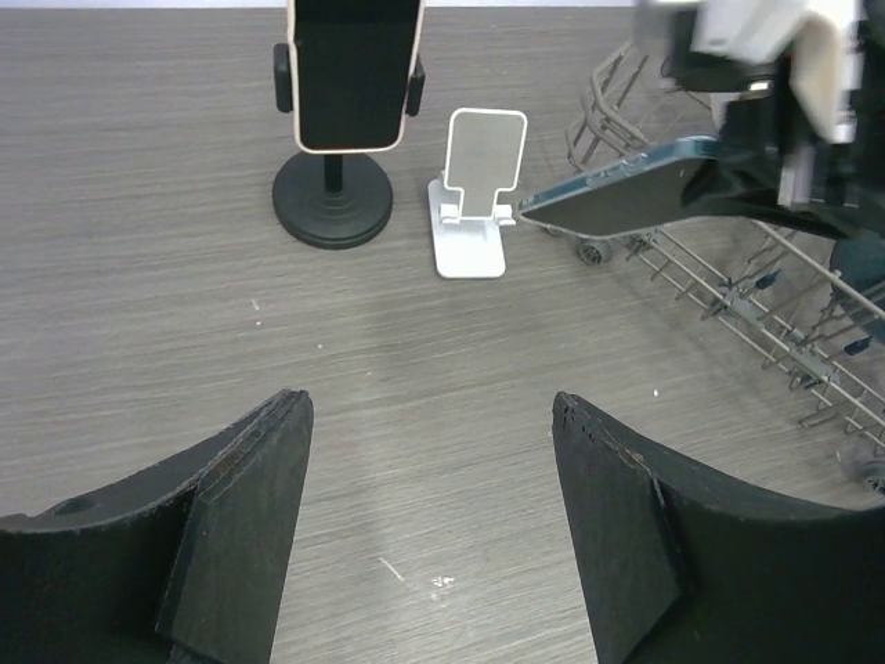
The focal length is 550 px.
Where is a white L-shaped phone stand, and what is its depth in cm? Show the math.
Pixel: (487, 139)
Edges: (462, 278), (483, 110)
Size in the image = sqrt((483 - 462)^2 + (278 - 110)^2) = 169 px
Actual size: about 14.8 cm
Depth = focal length * actual size / size in the image = 550 * 14.8 / 169 = 48.2 cm
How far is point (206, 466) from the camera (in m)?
0.090
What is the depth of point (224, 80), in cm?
55.3
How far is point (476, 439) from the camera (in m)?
0.453
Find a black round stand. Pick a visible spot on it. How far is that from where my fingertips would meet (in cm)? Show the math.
Where the fingertips would meet: at (431, 401), depth: about 14.9 cm
Black round stand: at (333, 199), depth: about 49.7 cm
Forward = object depth - fingertip depth = 49.7 - 14.9 = 34.8 cm
Right of the fingertips: about -9.7 cm
Down from the fingertips: about -14.2 cm
Straight-line distance = sqrt(forward^2 + right^2 + down^2) = sqrt(34.8^2 + (-9.7)^2 + (-14.2)^2) = 38.8 cm
